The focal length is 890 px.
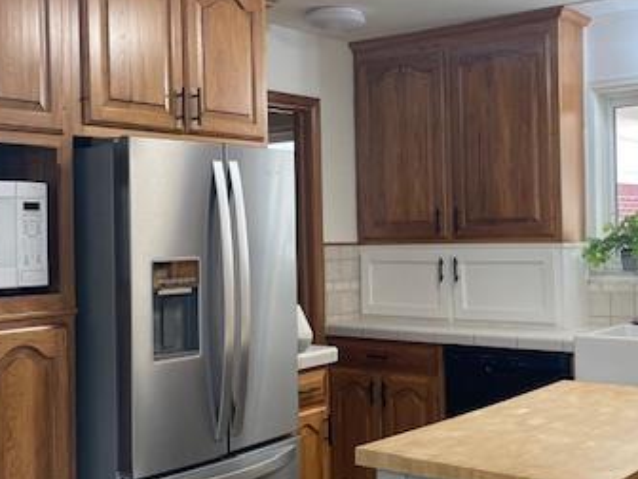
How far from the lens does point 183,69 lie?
2.86 meters

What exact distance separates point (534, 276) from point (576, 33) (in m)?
1.16

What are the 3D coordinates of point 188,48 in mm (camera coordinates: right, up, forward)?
(-423, 621, 2880)

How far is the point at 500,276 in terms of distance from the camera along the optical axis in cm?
427

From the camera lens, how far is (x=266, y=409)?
2842mm

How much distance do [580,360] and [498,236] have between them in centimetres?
80

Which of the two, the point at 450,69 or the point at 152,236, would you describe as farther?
the point at 450,69

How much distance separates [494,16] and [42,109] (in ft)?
7.84

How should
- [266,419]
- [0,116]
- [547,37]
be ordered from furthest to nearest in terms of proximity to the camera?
[547,37], [266,419], [0,116]

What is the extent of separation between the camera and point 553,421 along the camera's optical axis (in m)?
2.29

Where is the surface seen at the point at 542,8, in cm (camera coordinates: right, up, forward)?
(100, 104, 400)

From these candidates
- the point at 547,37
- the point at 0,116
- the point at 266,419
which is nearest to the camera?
the point at 0,116

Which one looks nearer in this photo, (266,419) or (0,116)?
(0,116)

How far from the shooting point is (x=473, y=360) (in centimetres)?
393

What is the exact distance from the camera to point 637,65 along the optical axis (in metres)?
4.13

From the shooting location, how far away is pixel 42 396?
2411 millimetres

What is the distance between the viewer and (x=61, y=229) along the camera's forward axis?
249cm

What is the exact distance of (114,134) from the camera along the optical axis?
8.66 ft

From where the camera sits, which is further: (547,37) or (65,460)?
(547,37)

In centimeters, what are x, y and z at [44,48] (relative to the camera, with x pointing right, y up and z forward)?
(-76, 53, 244)

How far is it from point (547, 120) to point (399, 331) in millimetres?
1174

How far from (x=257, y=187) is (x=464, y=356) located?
1577 millimetres

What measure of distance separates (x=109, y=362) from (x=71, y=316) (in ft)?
0.57
